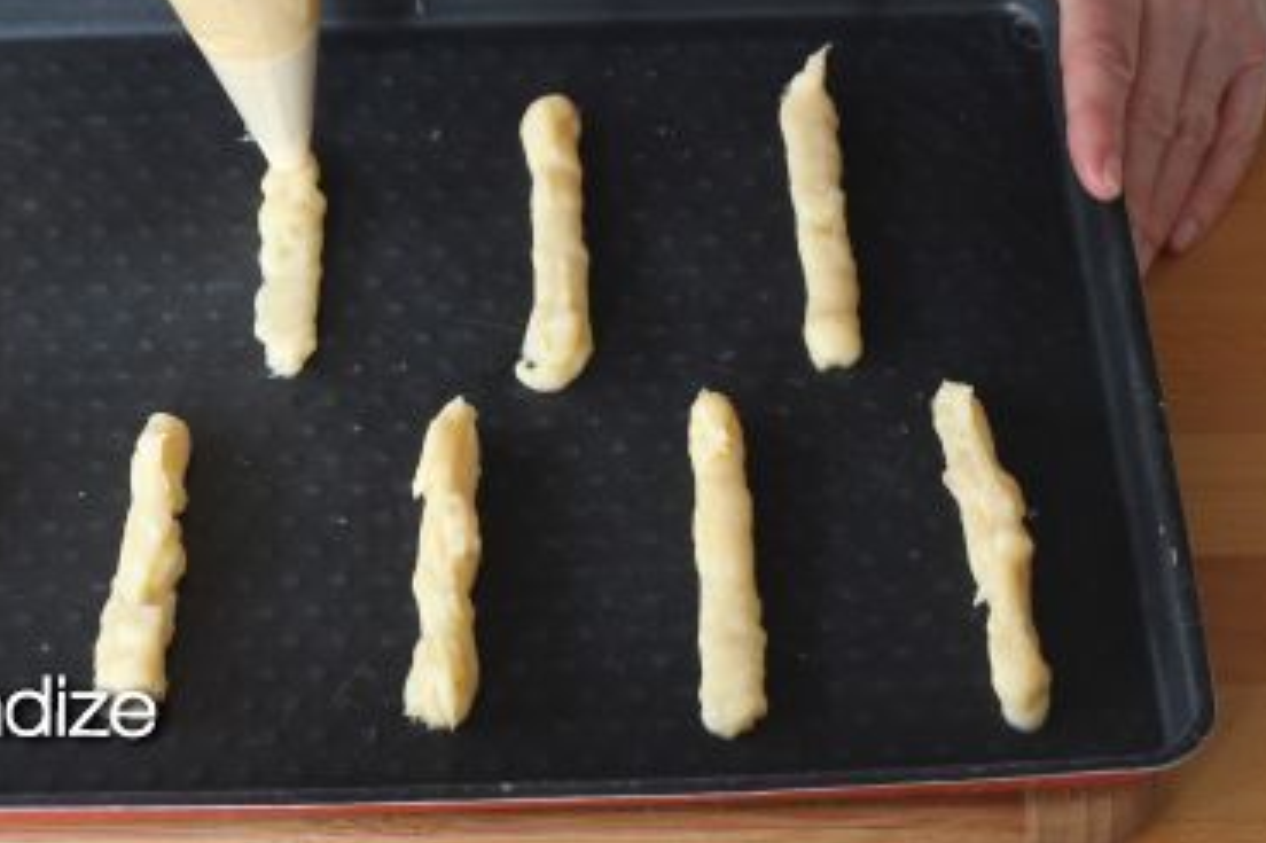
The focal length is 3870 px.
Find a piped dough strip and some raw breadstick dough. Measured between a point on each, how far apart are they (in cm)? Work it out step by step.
Piped dough strip: pixel (727, 569), depth: about 102.0 cm
Raw breadstick dough: pixel (995, 555), depth: about 102.3 cm
Difference in the image plane: about 7.1 cm
Depth difference = 102.3 - 102.0 = 0.3 cm
Distance = sqrt(difference in the image plane^2 + depth difference^2) = sqrt(7.1^2 + 0.3^2) = 7.1 cm
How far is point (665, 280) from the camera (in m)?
1.088
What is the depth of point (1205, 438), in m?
1.082
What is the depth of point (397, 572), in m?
1.031
